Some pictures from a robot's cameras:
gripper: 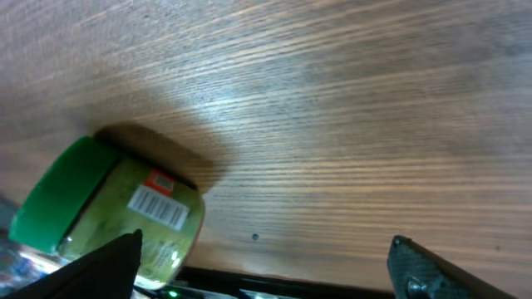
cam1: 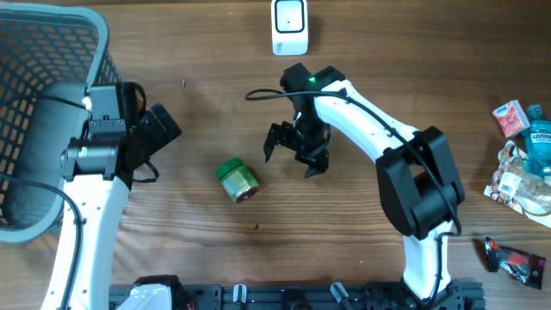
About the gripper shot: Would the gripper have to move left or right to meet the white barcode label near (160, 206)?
Left, that's it.
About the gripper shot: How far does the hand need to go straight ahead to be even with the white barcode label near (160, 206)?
About 5.7 centimeters along the axis.
